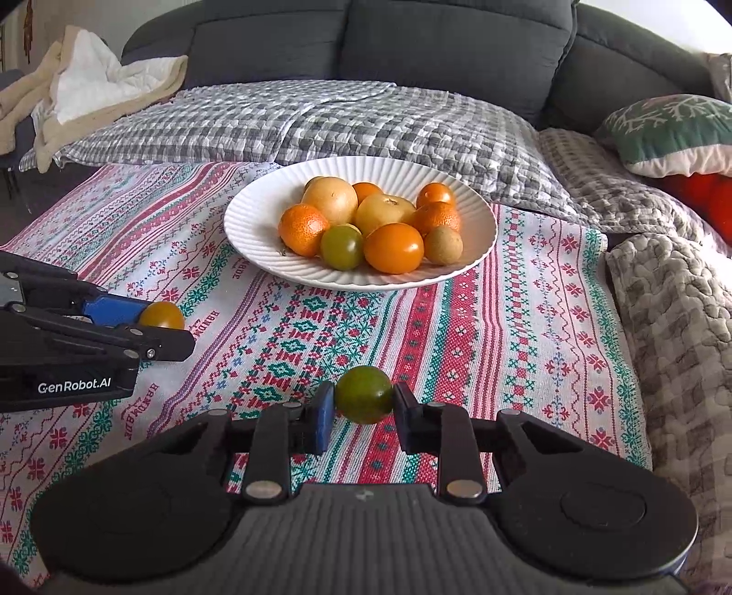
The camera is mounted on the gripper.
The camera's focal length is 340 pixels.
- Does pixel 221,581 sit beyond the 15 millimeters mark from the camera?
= yes
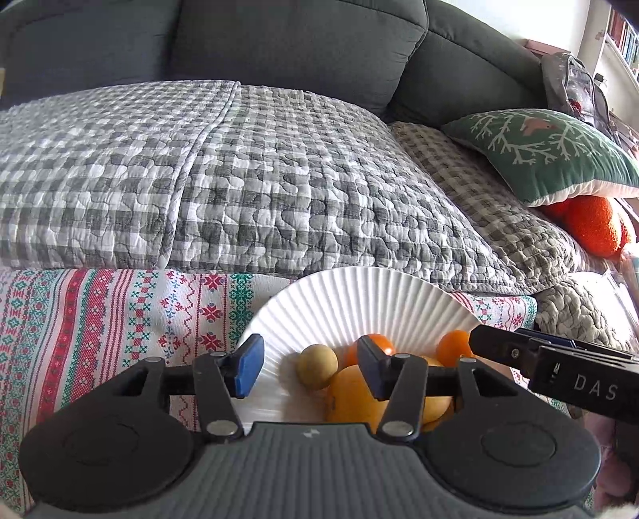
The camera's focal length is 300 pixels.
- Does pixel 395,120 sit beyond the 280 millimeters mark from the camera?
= yes
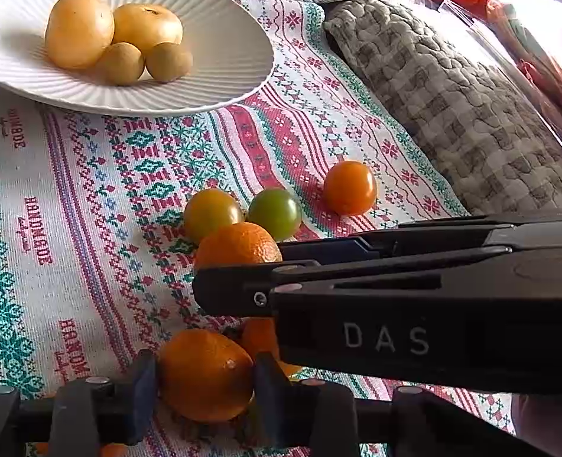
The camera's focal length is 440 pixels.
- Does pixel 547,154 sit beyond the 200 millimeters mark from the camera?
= yes
